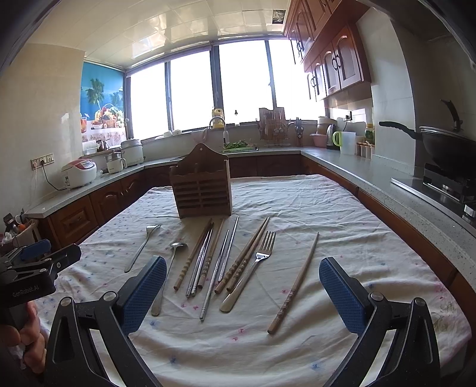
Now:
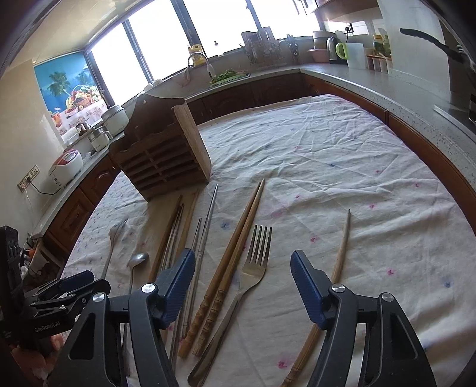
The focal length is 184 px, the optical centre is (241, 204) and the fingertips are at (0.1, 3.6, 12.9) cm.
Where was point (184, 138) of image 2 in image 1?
[226, 182]
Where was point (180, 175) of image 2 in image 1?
[213, 205]
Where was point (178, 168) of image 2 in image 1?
[214, 200]
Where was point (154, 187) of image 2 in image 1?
[191, 209]
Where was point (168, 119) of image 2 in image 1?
[217, 166]
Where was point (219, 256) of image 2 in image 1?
[242, 247]
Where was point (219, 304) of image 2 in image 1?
[245, 264]
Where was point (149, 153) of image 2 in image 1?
[199, 183]
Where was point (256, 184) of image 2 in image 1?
[264, 219]
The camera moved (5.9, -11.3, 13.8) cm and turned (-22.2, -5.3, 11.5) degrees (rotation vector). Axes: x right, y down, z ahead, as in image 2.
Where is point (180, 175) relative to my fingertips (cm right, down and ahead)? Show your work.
Same point in image 1: (213, 205)
Lens distortion: too large to triangulate
Estimated depth ≈ 29.5 cm
Right of the camera ≈ -10.4 cm
Down from the camera ≈ -4.9 cm
Offset = (right, down, depth) − fingertips = (-10.4, -4.9, 29.5) − (0.1, 3.6, 12.9) = (-10.5, -8.5, 16.6) cm
Between the fingers? no
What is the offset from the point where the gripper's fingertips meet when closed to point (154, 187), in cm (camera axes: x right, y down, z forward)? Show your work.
Same point in image 1: (191, 209)
Lens distortion: too large to triangulate
Estimated depth ≈ 31.0 cm
Right of the camera ≈ -16.0 cm
Down from the camera ≈ -3.1 cm
Offset = (right, down, depth) − fingertips = (-16.0, -3.1, 31.0) − (0.1, 3.6, 12.9) = (-16.1, -6.7, 18.1) cm
Between the fingers? no
